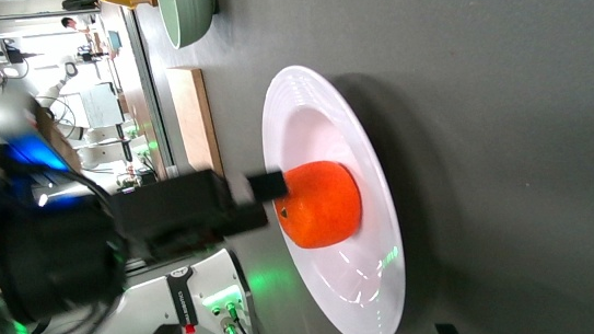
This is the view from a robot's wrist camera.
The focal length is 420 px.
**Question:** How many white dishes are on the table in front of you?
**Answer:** Just one.

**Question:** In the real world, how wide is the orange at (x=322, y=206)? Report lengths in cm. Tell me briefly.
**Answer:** Looks like 6.5 cm.

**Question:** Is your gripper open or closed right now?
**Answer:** It looks partly open, around the orange object.

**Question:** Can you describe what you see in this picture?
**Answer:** My black gripper is at a round orange object in a white dish on a dark grey table, with a green container, a wooden block and other robotic equipment in view.

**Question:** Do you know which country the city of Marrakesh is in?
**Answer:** Marrakesh is in Morocco.

